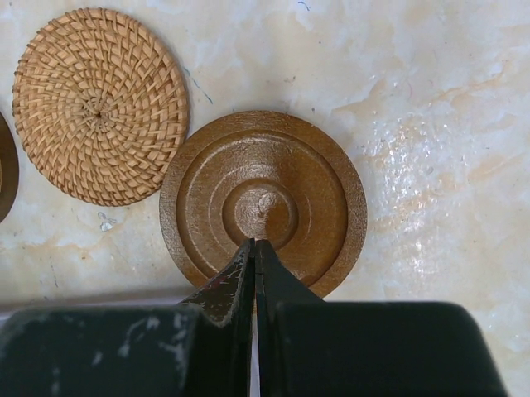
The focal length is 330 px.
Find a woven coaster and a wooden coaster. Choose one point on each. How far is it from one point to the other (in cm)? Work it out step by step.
Woven coaster: at (100, 102), depth ≈ 17.8 cm
Wooden coaster: at (258, 174), depth ≈ 16.8 cm
Gap across the image ≈ 9.6 cm
Depth gap = 17.8 − 16.8 = 1.0 cm
Straight-line distance = √(gap across the image² + depth gap²) = √(9.6² + 1.0²) = 9.7 cm
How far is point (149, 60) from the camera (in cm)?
16.9
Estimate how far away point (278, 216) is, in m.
0.171
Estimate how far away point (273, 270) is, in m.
0.103
